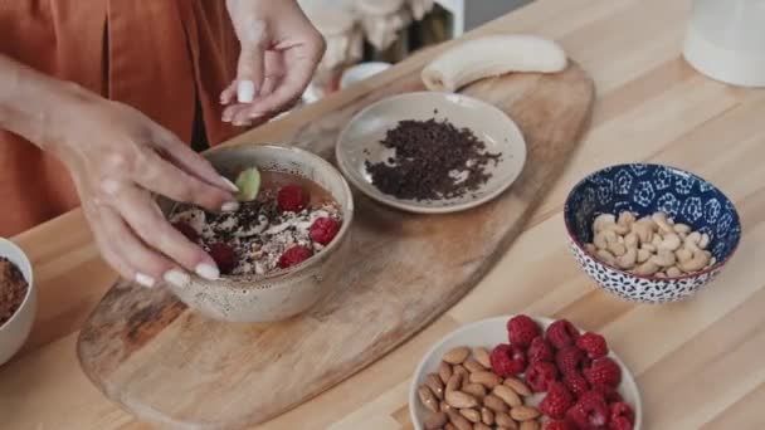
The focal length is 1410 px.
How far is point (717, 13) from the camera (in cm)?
121.7
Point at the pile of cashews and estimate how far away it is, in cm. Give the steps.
Position in the image: (649, 245)
Opposite edges: (593, 235), (714, 257)
Size in the image = √((714 - 593)² + (257 - 235)²) = 123 px
Physical size ≈ 9.0 cm
Distance = focal length · physical size / size in the image = 1410 · 9.0 / 123 = 103.2 cm
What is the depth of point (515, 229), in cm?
108.3
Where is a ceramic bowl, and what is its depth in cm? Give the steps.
Position in the image: (277, 283)
Opposite edges: (247, 321), (307, 152)
Size in the image = √((307 - 247)² + (321 - 152)²) = 179 px
Physical size ≈ 12.3 cm
Distance = focal length · physical size / size in the image = 1410 · 12.3 / 179 = 96.9 cm
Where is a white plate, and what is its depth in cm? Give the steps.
Position in the image: (423, 110)
Opposite edges: (337, 142), (524, 147)
Size in the image = √((524 - 337)² + (147 - 142)²) = 187 px
Physical size ≈ 15.3 cm
Distance = focal length · physical size / size in the image = 1410 · 15.3 / 187 = 115.4 cm
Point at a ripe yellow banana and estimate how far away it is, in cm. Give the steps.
Position in the image: (492, 60)
Opposite edges: (422, 73), (561, 48)
Size in the image = √((561 - 422)² + (73 - 48)²) = 141 px
Physical size ≈ 12.3 cm
Distance = focal length · physical size / size in the image = 1410 · 12.3 / 141 = 123.0 cm
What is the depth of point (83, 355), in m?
0.990
